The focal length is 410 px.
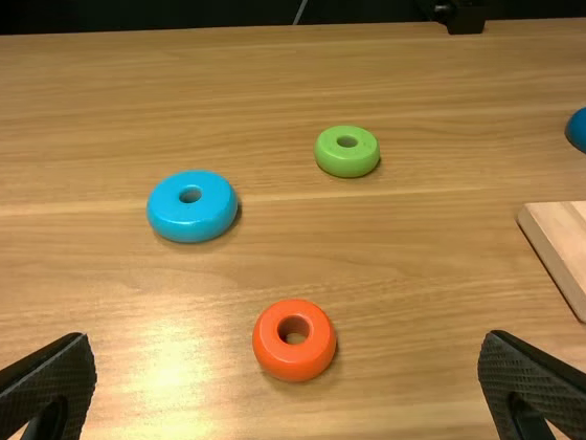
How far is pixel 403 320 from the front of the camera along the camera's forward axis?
23.8cm

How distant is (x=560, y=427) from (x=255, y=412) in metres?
0.164

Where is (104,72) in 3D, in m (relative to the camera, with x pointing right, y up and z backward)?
(-0.217, 0.169, -0.461)

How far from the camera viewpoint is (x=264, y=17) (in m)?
0.601

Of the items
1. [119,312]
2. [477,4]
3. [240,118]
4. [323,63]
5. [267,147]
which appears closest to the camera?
[119,312]

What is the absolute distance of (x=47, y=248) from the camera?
0.897 feet

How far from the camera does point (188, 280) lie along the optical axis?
0.257 meters

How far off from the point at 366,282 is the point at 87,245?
7.44 inches

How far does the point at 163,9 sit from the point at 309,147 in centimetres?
38.5

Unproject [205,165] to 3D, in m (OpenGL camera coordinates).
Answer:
(-0.073, 0.046, -0.340)

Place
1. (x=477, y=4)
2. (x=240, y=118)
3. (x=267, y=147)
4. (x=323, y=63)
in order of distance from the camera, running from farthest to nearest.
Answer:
1. (x=477, y=4)
2. (x=323, y=63)
3. (x=240, y=118)
4. (x=267, y=147)

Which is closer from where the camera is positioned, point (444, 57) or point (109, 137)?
point (109, 137)

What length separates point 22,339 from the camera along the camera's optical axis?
8.90 inches

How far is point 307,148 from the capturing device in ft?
1.172

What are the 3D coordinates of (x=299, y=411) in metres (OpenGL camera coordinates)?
(0.003, -0.094, -0.201)

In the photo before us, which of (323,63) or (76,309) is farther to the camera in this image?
(323,63)

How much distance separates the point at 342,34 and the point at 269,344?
46.1cm

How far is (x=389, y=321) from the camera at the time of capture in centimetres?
23.7

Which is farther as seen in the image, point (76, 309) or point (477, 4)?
point (477, 4)

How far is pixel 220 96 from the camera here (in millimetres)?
420

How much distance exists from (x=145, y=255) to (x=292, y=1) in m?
0.479

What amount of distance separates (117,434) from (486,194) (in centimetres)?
28.9

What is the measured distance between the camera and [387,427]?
0.196 m
